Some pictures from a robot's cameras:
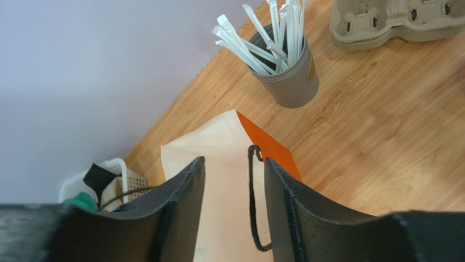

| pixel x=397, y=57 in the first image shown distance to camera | 0.45m. |
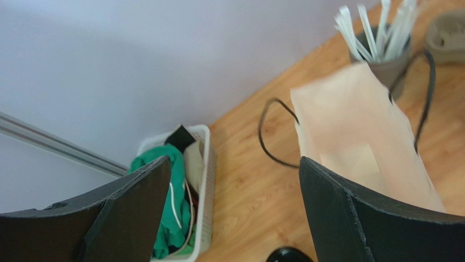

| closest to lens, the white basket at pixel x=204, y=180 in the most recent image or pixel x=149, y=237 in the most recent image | Pixel x=149, y=237 in the most recent image. |
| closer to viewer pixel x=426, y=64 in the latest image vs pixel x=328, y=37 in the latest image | Pixel x=426, y=64 in the latest image. |
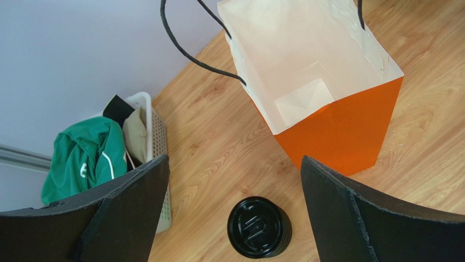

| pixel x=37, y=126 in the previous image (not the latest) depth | 0.58m. |
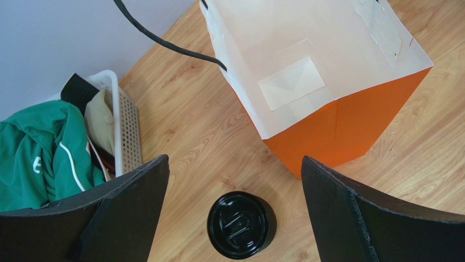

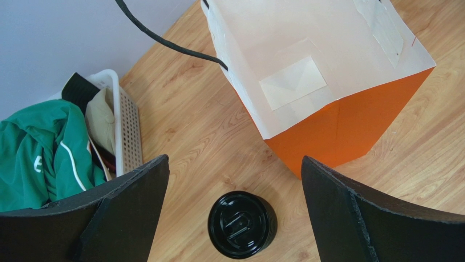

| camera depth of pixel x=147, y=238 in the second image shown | 0.11m. |
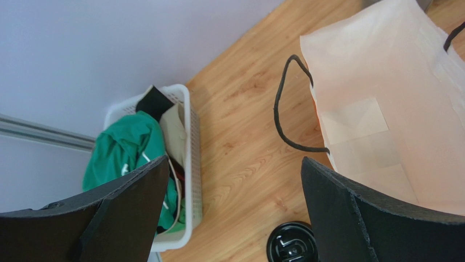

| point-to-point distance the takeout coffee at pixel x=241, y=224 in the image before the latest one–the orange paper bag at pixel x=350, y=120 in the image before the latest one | 0.22m. |
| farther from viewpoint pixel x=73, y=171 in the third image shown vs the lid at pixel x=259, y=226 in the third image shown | Pixel x=73, y=171 in the third image shown. |
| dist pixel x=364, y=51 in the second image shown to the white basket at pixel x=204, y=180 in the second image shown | 0.46m. |
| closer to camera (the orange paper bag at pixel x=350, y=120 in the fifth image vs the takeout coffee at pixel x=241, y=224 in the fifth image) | The orange paper bag. |
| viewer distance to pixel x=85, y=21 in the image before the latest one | 0.49m. |
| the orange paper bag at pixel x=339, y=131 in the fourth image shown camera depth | 0.21m. |
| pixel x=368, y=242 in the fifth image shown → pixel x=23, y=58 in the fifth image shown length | 0.64m. |
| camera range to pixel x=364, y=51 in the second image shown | 0.51m. |
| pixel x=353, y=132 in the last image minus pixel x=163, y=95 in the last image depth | -0.08m. |
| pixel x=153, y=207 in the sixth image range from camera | 0.12m. |
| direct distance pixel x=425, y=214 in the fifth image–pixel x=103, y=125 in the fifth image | 0.46m. |
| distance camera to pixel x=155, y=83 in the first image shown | 0.61m. |
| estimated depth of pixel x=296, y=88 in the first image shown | 0.43m. |
